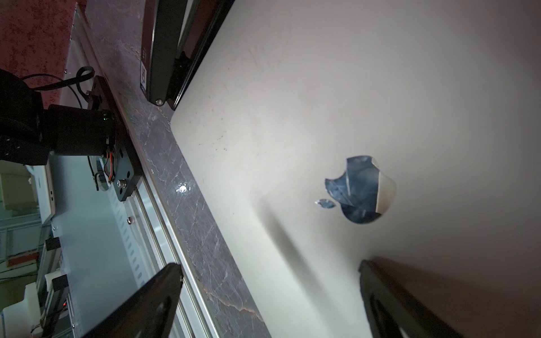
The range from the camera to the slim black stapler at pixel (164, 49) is 15.5 centimeters.
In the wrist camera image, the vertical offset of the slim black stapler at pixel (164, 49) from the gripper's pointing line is 9.8 centimeters up.
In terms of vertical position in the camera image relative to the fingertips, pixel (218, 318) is further down.
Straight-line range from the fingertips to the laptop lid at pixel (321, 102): 9.3 centimeters.
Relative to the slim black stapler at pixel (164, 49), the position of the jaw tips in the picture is lower.
